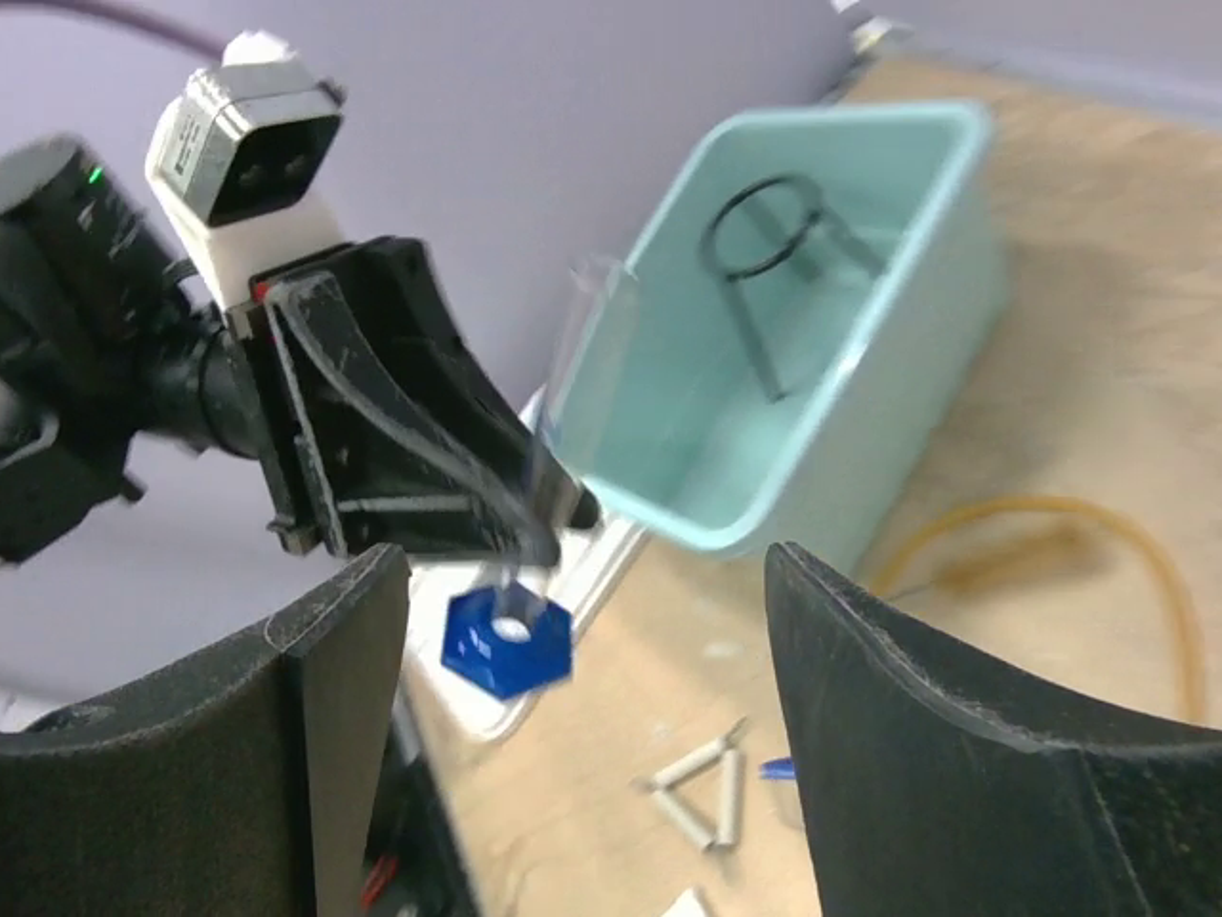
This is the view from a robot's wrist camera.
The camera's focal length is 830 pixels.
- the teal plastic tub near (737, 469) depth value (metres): 0.616
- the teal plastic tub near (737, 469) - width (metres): 0.232
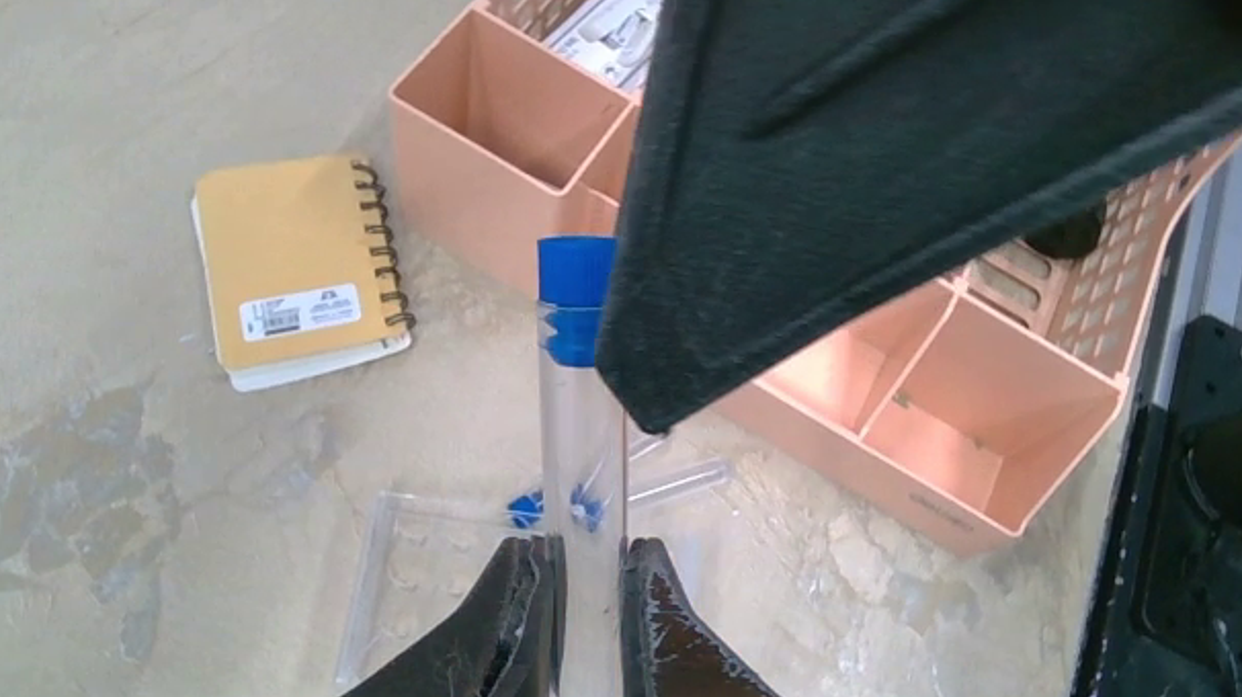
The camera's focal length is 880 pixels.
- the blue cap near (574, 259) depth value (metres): 0.116
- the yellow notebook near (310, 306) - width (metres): 0.081
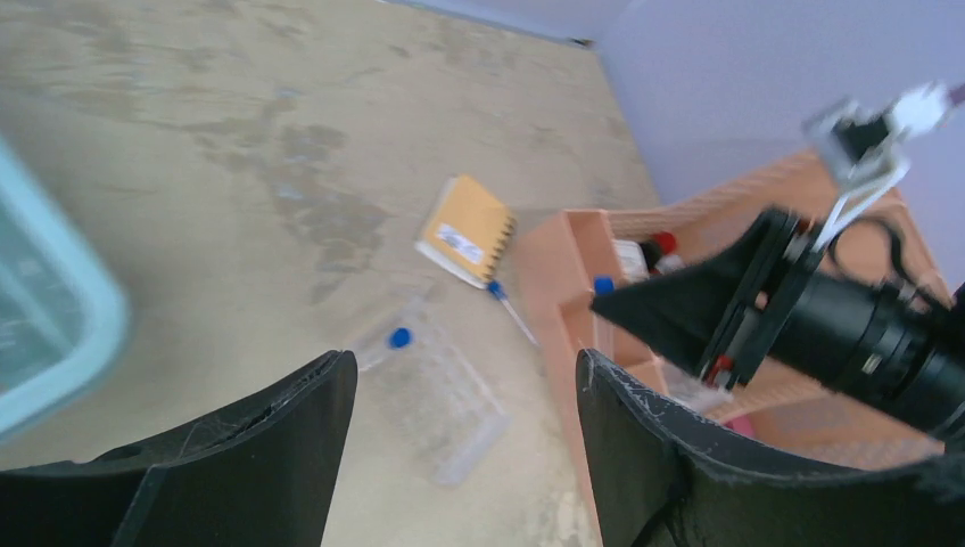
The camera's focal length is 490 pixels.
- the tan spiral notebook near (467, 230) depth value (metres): 0.496
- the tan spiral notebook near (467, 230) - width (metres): 0.086
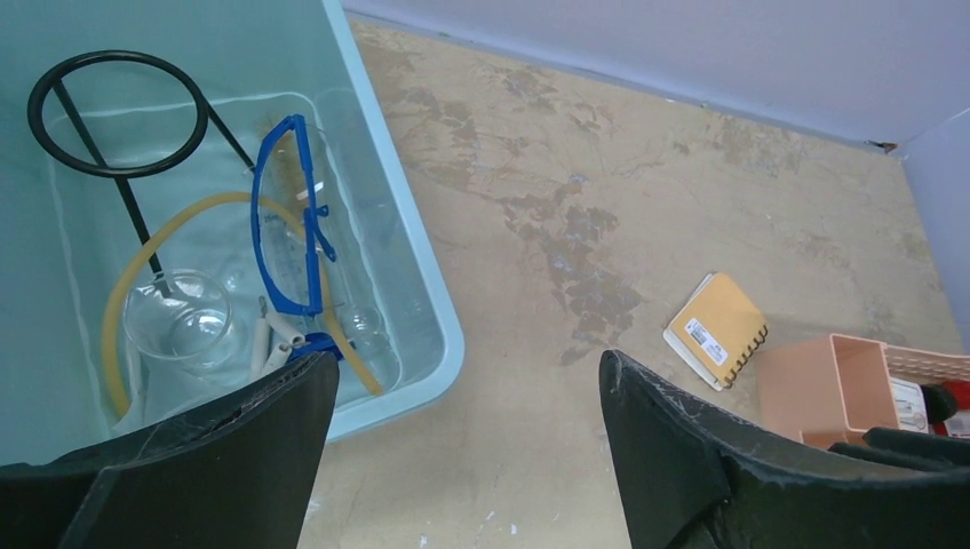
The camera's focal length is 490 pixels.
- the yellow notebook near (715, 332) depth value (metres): 0.492
